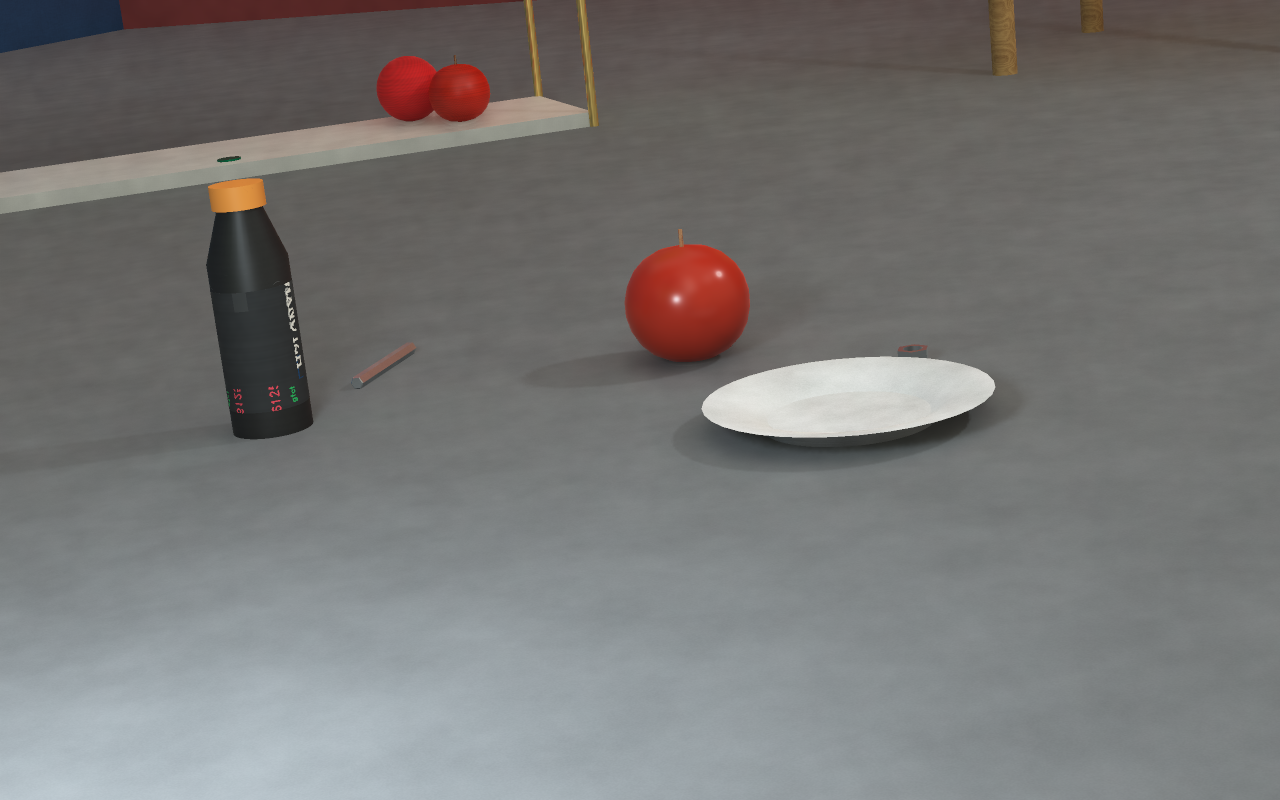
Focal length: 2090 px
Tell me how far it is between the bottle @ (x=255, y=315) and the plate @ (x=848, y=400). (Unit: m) about 0.326 m
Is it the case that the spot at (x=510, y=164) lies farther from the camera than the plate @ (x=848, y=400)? yes
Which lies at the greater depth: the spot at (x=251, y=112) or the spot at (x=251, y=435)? the spot at (x=251, y=112)
